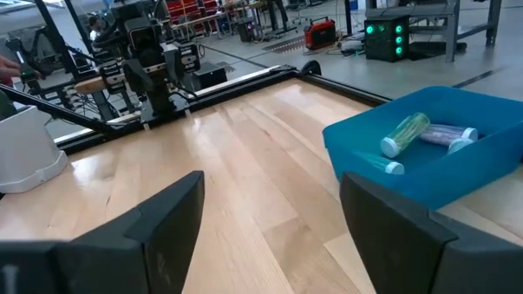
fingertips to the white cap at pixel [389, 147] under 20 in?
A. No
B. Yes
B
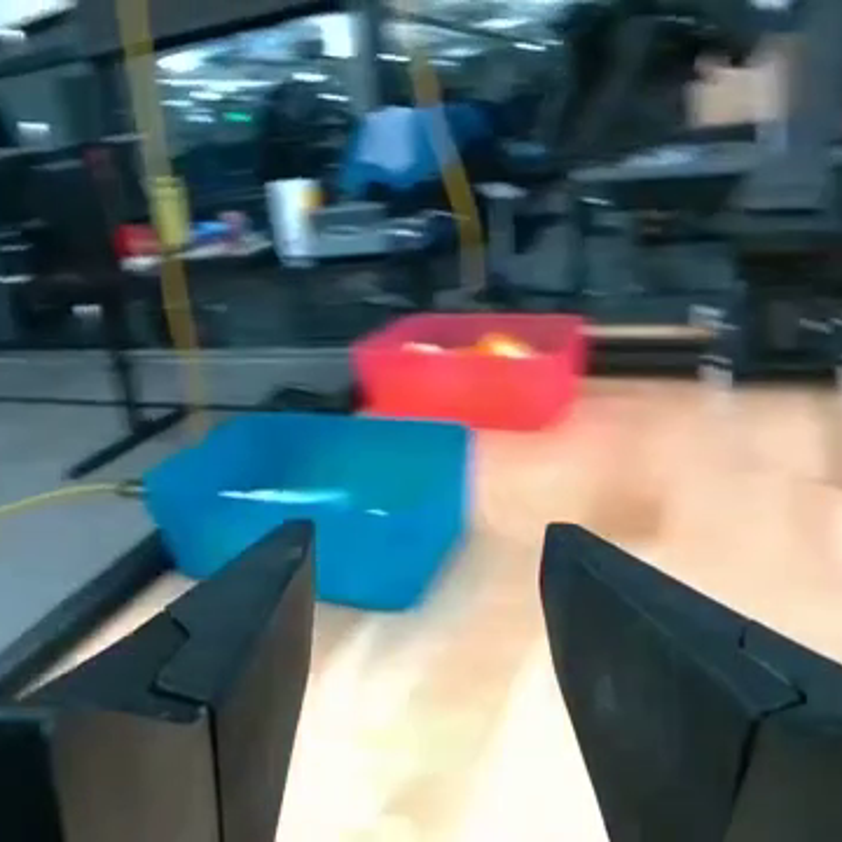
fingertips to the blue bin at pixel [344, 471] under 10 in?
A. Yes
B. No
B
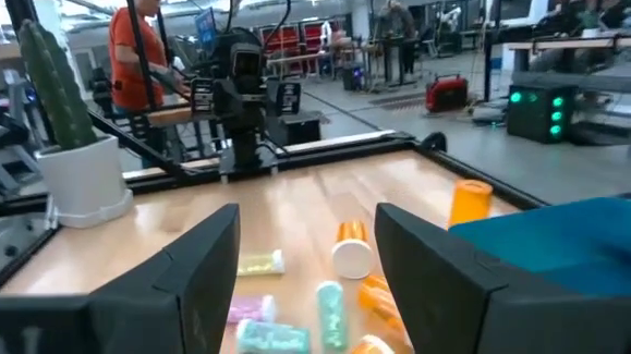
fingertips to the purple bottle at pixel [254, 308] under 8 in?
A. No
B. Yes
A
